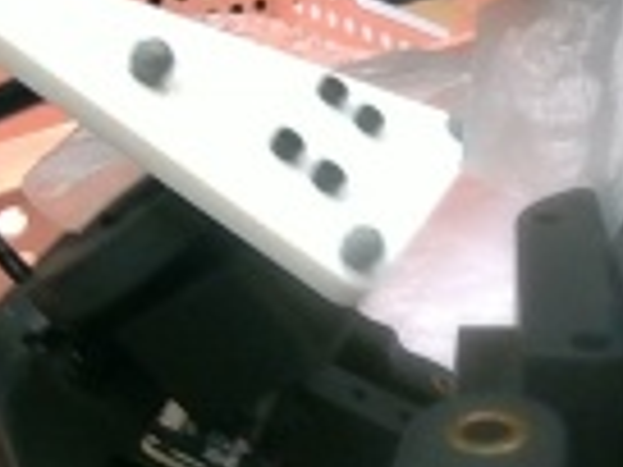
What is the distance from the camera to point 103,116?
0.421 ft

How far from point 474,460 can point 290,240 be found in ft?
0.20

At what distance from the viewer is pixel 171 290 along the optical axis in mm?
146

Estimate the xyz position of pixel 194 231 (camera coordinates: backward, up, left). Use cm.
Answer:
(-13.9, 0.0, 1.5)

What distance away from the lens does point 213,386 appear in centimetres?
15.4

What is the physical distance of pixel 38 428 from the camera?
0.15m

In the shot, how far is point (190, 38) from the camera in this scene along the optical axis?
0.465 feet

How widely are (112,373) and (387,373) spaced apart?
6.6 cm

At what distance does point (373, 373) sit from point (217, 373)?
0.06m

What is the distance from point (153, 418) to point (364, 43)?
0.38 metres

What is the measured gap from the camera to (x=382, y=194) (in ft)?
0.47

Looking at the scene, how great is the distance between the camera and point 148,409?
164mm

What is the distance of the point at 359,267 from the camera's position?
128 mm

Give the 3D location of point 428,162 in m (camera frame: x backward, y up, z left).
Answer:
(-0.150, 0.011, -0.018)

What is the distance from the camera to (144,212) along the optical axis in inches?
5.55

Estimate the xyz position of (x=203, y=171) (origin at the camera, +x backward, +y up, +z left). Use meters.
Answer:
(-0.128, 0.008, 0.012)
